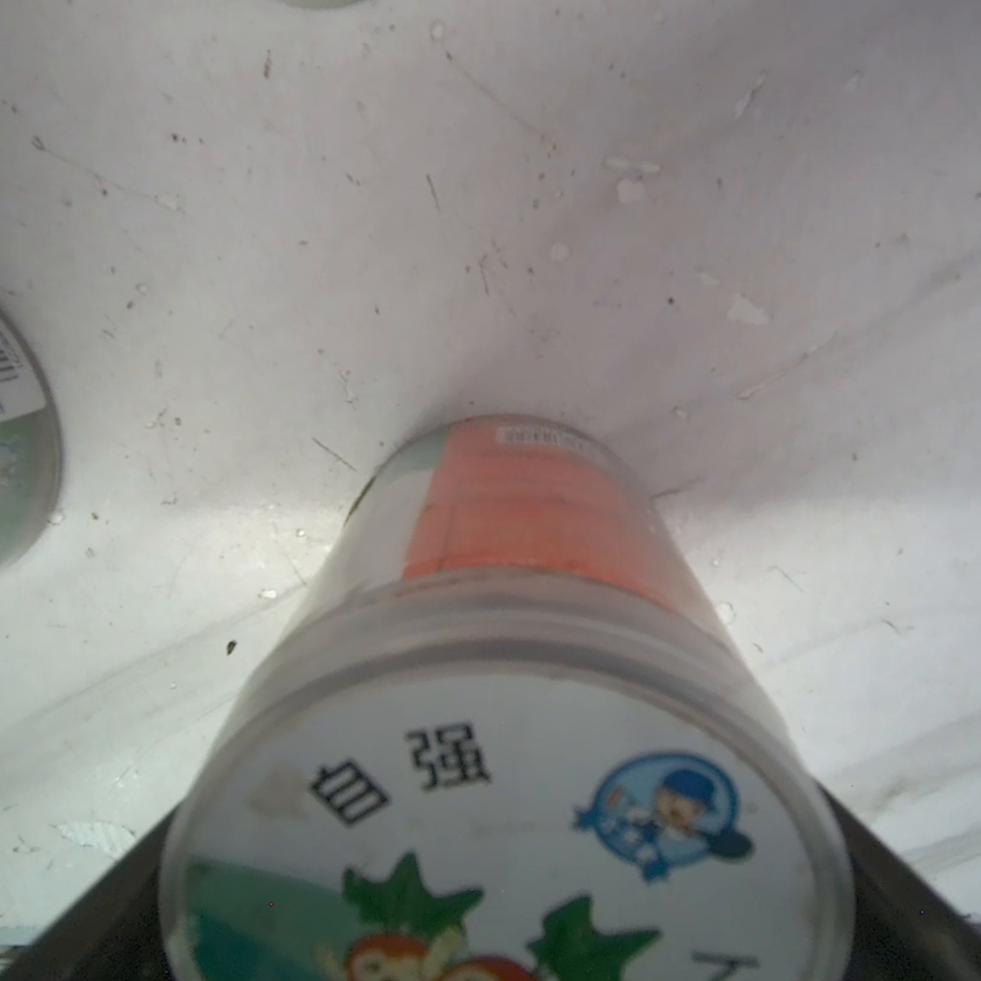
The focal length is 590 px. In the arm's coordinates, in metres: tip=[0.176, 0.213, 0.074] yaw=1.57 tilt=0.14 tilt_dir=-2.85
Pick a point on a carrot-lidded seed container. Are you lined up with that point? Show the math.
Carrot-lidded seed container: pixel (440, 762)
Where the gripper would land: (511, 593)
Offset right in the picture ≈ -0.005 m
Offset up in the picture ≈ 0.033 m, after correcting for the viewing angle (in raw pixels, the point is below the landing spot)
Picture right, in the arm's axes = (cos(yaw), sin(yaw)) = (cos(1.57), sin(1.57)) = (0.001, 1.000)
Picture up, in the arm's axes = (-sin(yaw), cos(yaw)) = (-1.000, 0.001)
Move = offset right × picture right + offset up × picture up = -0.005 × (0.001, 1.000) + 0.033 × (-1.000, 0.001) = (-0.033, -0.005) m
Goal = tip + move = (0.176, 0.213) + (-0.033, -0.005) = (0.143, 0.208) m
Distance to move = √((-0.033)² + (-0.005)²) = 0.033 m
Lined up (within 0.02 m)? 0.033 ≥ 0.02, so no
